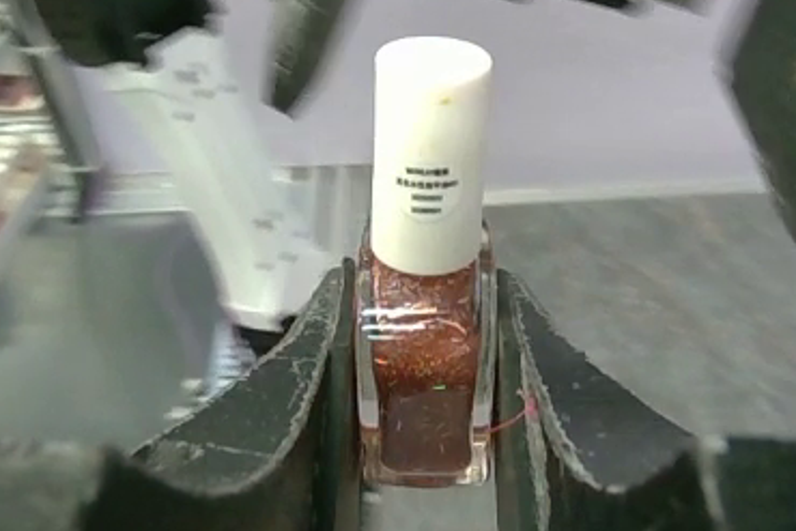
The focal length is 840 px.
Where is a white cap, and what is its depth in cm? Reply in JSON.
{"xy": [431, 78], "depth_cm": 10.5}
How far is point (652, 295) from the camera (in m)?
0.762
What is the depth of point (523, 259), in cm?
80.1
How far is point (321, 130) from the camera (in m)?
0.879
